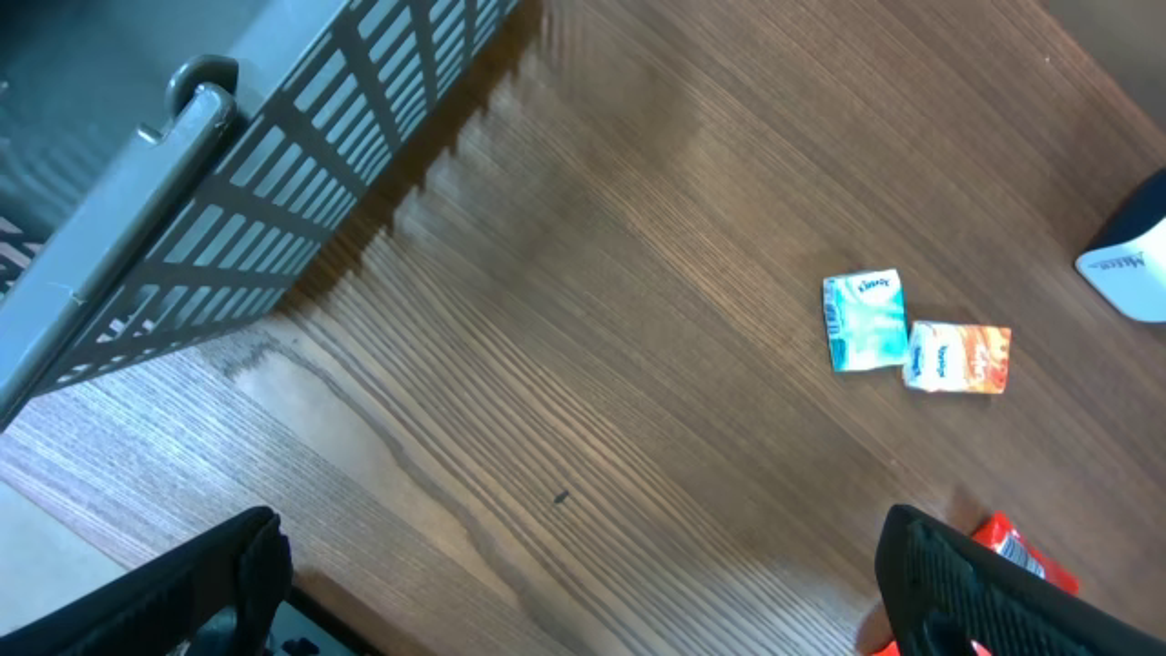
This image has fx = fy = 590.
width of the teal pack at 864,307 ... 6 centimetres
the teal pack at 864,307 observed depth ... 44 centimetres
